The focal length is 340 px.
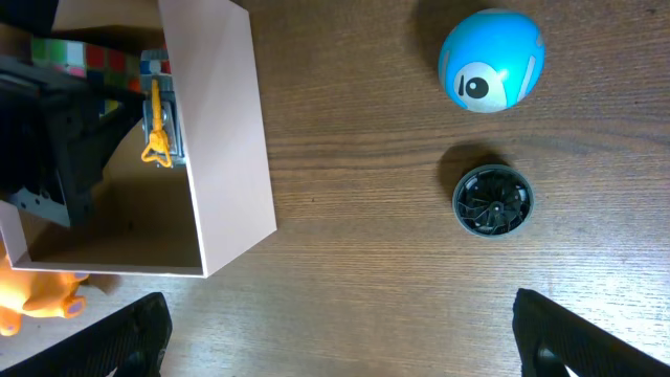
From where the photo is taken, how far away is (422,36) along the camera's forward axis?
0.248 meters

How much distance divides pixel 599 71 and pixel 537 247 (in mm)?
127

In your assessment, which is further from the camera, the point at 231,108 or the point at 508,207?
the point at 231,108

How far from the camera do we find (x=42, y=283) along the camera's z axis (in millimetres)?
345

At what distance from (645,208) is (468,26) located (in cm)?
17.6

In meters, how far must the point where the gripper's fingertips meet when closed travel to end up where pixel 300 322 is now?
0.250

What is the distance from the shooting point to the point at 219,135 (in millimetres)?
237

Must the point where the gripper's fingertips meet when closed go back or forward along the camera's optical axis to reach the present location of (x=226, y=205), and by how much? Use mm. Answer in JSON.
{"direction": "forward", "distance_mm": 147}

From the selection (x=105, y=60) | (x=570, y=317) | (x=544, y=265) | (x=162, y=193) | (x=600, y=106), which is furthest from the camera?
(x=162, y=193)

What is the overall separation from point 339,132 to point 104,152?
0.541ft

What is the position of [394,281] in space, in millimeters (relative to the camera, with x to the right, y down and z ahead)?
(53, 80, 290)

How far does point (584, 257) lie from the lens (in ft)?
0.804

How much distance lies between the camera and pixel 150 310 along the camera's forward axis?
3.47 inches

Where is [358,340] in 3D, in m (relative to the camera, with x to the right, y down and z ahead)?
(0.024, 0.141, 0.311)

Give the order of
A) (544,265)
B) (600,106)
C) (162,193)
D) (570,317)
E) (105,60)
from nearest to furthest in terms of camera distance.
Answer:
1. (570,317)
2. (600,106)
3. (544,265)
4. (105,60)
5. (162,193)

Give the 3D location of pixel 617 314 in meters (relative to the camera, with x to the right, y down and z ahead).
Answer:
(0.209, 0.093, 0.246)

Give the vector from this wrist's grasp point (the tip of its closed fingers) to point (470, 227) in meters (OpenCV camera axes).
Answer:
(0.098, -0.006, 0.145)

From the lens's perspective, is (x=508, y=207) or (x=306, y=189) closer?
(x=508, y=207)

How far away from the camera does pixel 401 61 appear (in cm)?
25.5

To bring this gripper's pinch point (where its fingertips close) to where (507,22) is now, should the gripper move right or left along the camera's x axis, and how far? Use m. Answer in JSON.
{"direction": "right", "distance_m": 0.097}

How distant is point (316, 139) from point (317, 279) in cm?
12.6

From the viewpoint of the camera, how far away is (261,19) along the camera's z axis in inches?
10.98

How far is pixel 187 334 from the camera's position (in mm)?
369

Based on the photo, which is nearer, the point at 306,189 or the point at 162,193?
the point at 306,189

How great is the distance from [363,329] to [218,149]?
20.2cm

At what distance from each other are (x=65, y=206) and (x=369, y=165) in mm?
198

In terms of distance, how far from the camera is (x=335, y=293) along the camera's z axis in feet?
1.010
